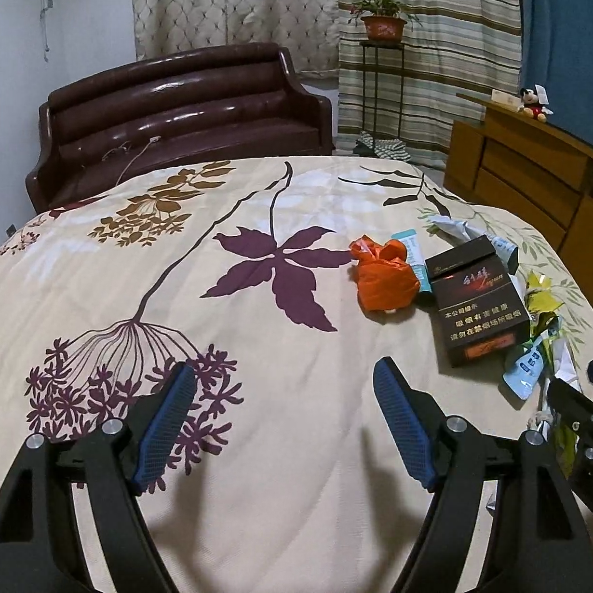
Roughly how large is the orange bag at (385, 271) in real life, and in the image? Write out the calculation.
True size ≈ 4.5 cm
Endpoints: (381, 244), (392, 311)
Size in the image = √((392 − 381)² + (311 − 244)²) = 68 px
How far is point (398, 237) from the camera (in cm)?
25.5
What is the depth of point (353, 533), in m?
0.096
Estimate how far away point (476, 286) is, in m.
0.162
